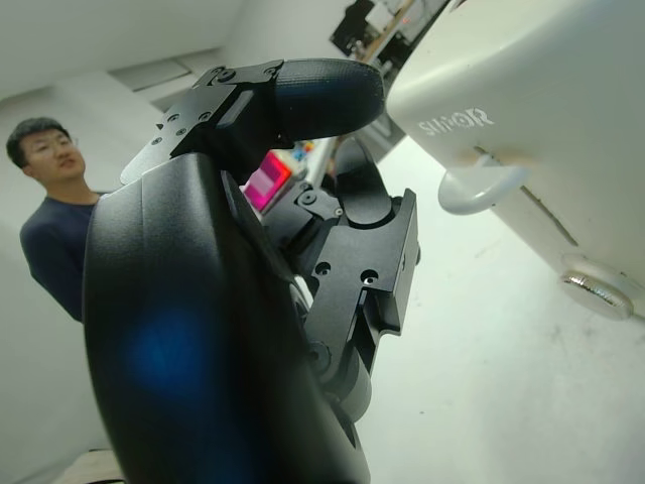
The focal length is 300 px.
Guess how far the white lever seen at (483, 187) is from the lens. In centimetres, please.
11 cm
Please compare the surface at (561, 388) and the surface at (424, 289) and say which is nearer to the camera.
The surface at (561, 388)
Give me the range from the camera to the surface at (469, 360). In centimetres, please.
22 cm
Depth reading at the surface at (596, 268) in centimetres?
13 cm
